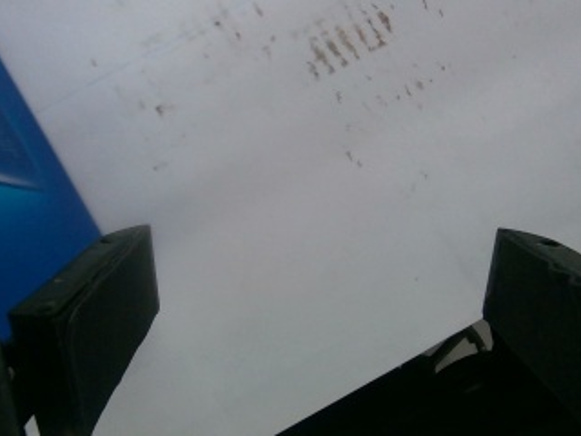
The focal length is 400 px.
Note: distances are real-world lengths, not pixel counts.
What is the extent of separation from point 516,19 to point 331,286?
0.25 metres

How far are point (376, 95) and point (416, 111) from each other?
33 mm

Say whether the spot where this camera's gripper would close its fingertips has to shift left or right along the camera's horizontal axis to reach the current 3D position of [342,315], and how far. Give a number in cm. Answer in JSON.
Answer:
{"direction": "right", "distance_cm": 3.3}

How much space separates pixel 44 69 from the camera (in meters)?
0.28

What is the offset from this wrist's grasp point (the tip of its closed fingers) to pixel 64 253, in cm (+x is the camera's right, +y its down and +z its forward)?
(-14.0, 1.3, 11.4)

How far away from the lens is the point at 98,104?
28.2cm

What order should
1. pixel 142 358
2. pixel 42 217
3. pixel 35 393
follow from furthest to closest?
pixel 142 358
pixel 42 217
pixel 35 393

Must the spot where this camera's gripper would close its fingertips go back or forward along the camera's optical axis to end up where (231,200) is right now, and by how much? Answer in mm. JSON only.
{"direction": "forward", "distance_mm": 179}

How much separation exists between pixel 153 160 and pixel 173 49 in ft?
0.27

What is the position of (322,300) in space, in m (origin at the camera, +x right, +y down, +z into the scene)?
(0.024, 0.063, 0.301)

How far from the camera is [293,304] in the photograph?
30.0cm

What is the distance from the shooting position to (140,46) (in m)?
0.28

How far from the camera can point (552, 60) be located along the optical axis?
310 mm

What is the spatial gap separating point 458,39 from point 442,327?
0.22m

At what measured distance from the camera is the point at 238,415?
299 millimetres

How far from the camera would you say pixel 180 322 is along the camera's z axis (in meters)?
0.29

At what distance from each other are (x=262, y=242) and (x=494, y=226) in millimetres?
182

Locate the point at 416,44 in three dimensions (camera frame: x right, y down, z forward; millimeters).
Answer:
(95, -131, 301)

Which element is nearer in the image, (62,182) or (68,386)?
(68,386)

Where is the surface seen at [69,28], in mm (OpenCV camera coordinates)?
(-159, -137, 279)

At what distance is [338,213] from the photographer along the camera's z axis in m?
0.30

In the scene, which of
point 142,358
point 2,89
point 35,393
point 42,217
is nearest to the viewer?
point 35,393

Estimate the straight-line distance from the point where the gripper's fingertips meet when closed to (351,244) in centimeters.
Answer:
19.2

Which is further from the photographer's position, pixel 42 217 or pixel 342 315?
pixel 342 315

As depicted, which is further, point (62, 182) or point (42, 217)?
point (62, 182)

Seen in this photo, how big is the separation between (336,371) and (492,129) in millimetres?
222

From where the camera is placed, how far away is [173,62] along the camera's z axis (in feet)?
0.94
